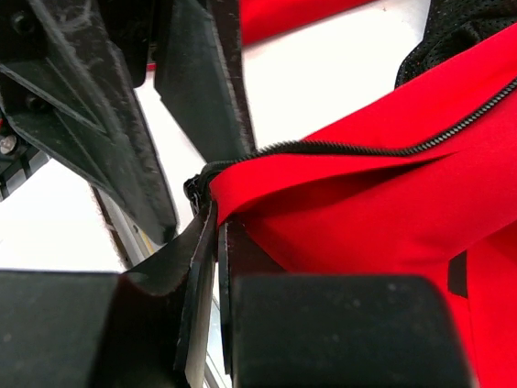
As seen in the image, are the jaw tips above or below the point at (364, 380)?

above

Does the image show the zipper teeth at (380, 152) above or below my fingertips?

above

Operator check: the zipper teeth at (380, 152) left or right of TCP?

right

